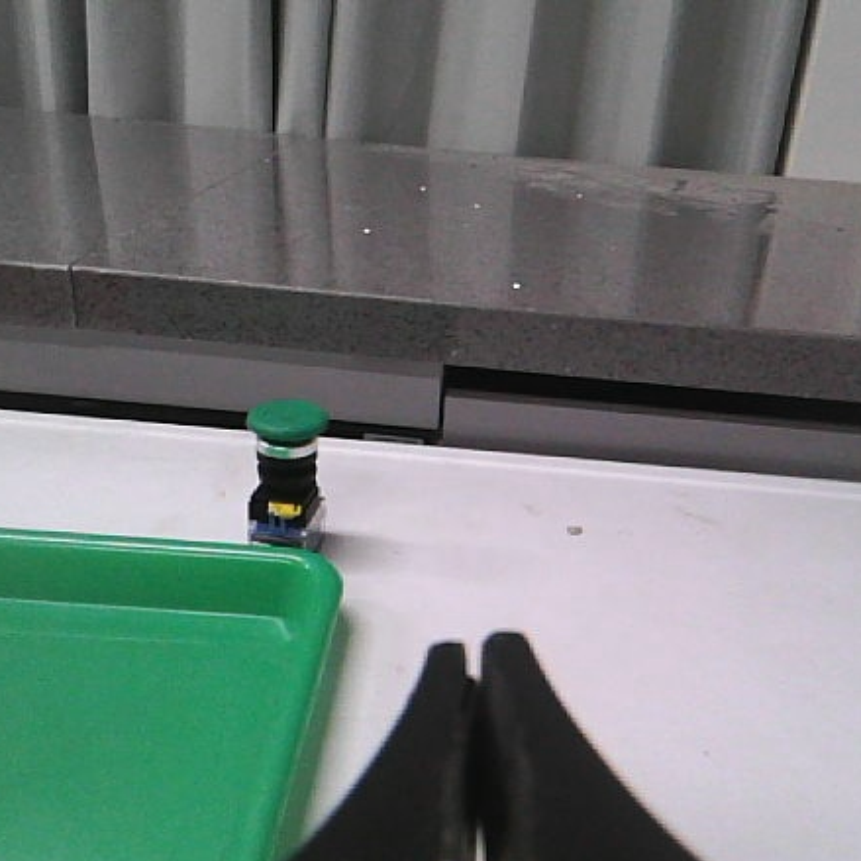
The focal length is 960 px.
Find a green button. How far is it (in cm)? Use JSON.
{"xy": [283, 420], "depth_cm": 46.4}
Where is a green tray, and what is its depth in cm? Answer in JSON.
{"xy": [81, 710], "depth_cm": 38.4}
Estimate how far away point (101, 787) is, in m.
0.349
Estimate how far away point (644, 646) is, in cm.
44.9
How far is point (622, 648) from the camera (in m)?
0.447
